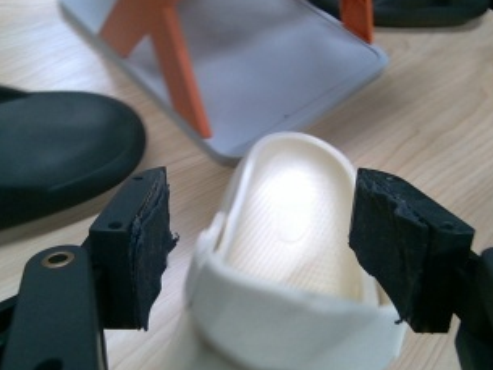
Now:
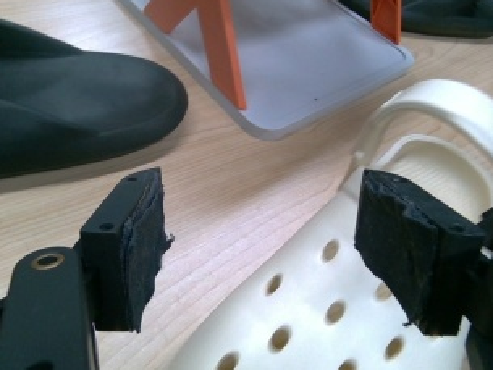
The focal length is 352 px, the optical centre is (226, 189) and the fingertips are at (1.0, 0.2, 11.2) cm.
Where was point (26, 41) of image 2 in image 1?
out of view
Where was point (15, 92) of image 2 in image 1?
out of view
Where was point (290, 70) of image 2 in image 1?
[259, 84]
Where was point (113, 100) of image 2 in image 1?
[65, 147]
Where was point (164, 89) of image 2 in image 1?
[118, 128]
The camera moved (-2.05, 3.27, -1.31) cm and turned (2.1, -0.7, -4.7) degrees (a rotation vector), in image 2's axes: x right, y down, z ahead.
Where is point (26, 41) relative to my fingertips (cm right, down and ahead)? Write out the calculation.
Same point in image 1: out of view, so can't triangulate
Depth by eye ≈ 23.5 cm
Right of the camera ≈ -13.5 cm
Down from the camera ≈ -10.0 cm
From the fingertips = (right, down, depth) − fingertips = (-13.5, -10.0, 23.5) − (1.0, 0.2, 11.2) = (-14.5, -10.2, 12.3) cm
Between the fingers? no
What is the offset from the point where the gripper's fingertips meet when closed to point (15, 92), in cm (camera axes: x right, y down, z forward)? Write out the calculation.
Same point in image 1: out of view, so can't triangulate
Depth by eye ≈ 22.2 cm
Right of the camera ≈ -13.5 cm
Down from the camera ≈ -6.2 cm
From the fingertips = (right, down, depth) − fingertips = (-13.5, -6.2, 22.2) − (1.0, 0.2, 11.2) = (-14.5, -6.4, 11.0) cm
Between the fingers? no
